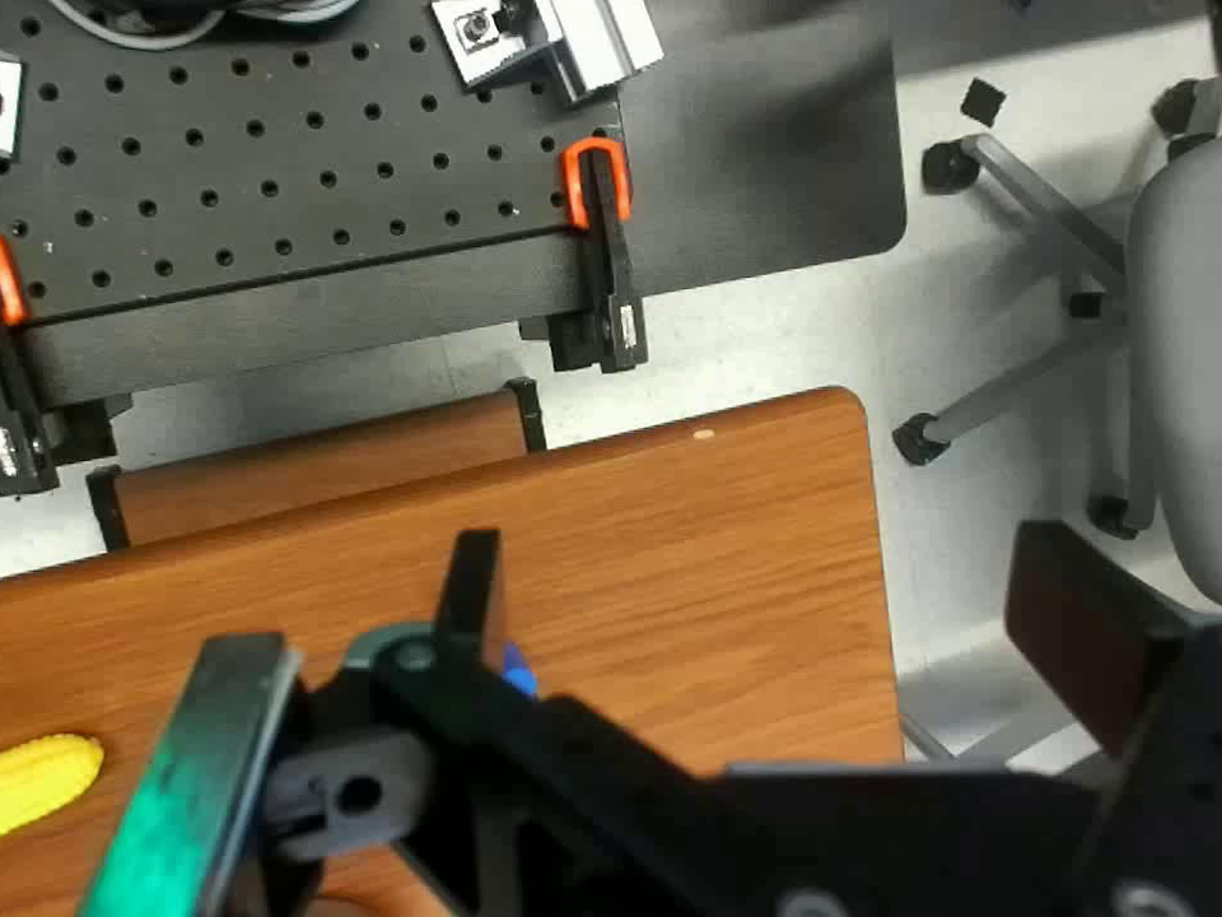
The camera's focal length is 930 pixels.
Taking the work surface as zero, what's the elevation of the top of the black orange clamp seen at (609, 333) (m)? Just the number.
0.017

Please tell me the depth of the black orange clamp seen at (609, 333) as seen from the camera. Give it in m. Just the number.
0.443

